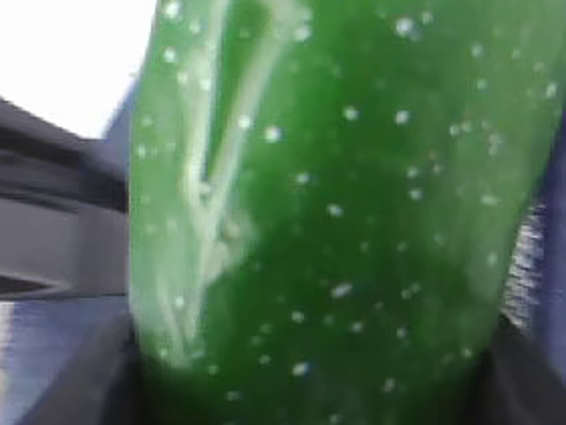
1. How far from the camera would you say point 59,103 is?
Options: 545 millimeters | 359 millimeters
545 millimeters
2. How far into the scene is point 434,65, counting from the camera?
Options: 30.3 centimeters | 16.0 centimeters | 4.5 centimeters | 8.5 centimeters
8.5 centimeters
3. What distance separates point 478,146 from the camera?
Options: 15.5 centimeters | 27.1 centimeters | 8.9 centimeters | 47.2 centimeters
8.9 centimeters
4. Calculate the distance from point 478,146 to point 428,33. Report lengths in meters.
0.012 meters.
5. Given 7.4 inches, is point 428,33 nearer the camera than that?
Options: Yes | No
Yes
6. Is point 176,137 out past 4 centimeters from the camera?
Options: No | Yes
Yes
